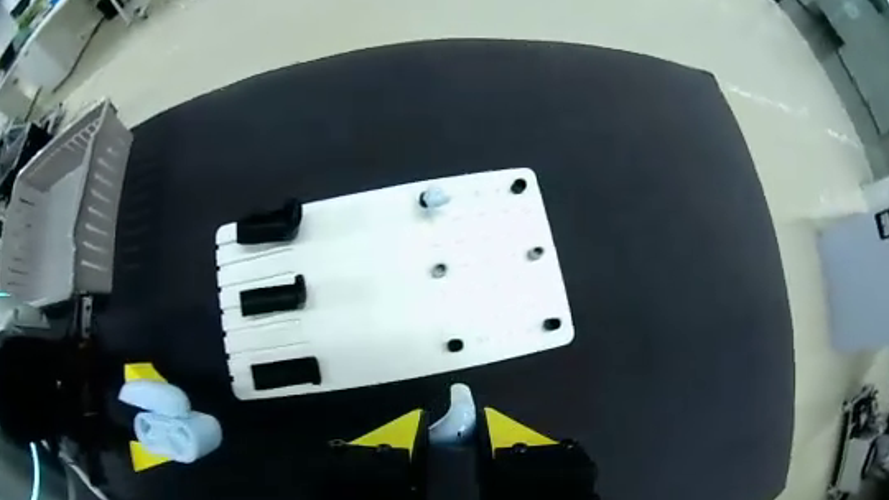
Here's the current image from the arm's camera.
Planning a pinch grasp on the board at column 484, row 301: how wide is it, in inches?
6.2in or so.
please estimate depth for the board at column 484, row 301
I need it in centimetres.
Depth: 27.6cm.
